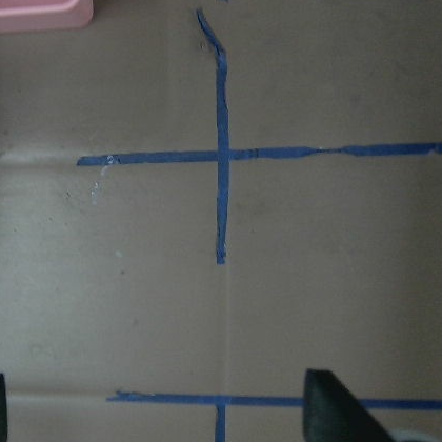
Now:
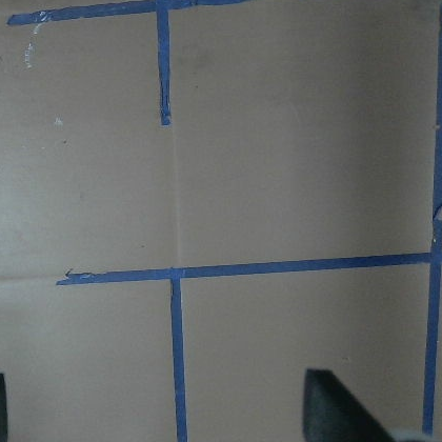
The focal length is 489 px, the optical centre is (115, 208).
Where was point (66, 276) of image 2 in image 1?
[116, 394]
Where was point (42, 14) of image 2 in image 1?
[110, 157]
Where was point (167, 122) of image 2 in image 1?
[223, 262]
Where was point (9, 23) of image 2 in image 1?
[79, 164]
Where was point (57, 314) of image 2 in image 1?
[106, 428]
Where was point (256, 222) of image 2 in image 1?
[304, 360]
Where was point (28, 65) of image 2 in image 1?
[94, 202]
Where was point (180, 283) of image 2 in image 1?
[225, 410]
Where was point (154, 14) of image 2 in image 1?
[215, 163]
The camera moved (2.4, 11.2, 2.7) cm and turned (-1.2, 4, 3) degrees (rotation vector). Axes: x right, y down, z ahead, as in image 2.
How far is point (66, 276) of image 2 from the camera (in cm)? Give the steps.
Match in image 1: (116, 394)
Lens distortion: small
Without the rotation = (116, 394) rotated by (1.2, -4, -3) degrees = (91, 383)
Parallax in y = 383 - 276 = 107 px
Pixels from centre = 383 - 208 = 175 px
Depth = (focal length × move down - pixels from centre × move ahead) / parallax = (489 × 11.2 - 175 × 2.7) / 107 = (5476.8 - 472.5) / 107 = 5004.3 / 107 = 46.8 cm
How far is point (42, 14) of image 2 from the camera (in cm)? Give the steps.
Match in image 1: (110, 157)
Lens distortion: small
Without the rotation = (110, 157) rotated by (1.2, -4, -3) degrees = (73, 148)
Parallax in y = 148 - 14 = 134 px
Pixels from centre = 148 - 208 = -60 px
Depth = (focal length × move down - pixels from centre × move ahead) / parallax = (489 × 11.2 - (-60) × 2.7) / 134 = (5476.8 - (-162)) / 134 = 5638.8 / 134 = 42.1 cm
